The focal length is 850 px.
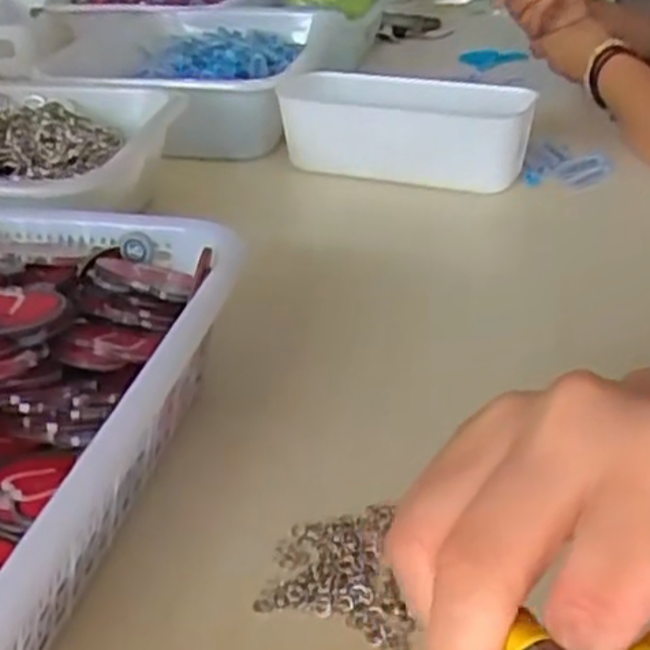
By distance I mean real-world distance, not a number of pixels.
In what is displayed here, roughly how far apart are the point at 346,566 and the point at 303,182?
1.538 ft

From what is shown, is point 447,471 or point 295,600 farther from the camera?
point 295,600

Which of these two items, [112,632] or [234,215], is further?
[234,215]

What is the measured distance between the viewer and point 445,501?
18.4 centimetres

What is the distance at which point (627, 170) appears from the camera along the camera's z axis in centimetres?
72.2

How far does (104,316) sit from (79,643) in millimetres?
160

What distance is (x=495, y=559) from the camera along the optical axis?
0.537ft

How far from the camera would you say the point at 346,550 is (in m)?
0.354

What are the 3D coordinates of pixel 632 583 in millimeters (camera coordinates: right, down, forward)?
(58, 48, 155)

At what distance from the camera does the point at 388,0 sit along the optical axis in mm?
1359

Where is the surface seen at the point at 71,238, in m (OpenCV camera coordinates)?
(-0.140, -0.047, 0.480)

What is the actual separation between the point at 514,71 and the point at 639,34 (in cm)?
17.1

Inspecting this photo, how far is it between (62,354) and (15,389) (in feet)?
0.100

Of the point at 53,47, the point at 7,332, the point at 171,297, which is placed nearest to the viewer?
the point at 7,332

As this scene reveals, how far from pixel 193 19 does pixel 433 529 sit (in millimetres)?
954

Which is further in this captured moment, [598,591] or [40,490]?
[40,490]

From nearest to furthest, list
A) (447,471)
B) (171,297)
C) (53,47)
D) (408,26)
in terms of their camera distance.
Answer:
(447,471)
(171,297)
(53,47)
(408,26)

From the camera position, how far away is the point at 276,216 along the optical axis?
0.677 meters

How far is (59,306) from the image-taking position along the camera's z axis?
1.261ft

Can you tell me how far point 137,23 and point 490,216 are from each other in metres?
0.565

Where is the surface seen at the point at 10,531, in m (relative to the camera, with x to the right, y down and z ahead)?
(-0.117, 0.077, 0.315)

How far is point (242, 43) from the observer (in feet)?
3.107

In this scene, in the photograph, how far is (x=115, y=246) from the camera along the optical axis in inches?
18.85
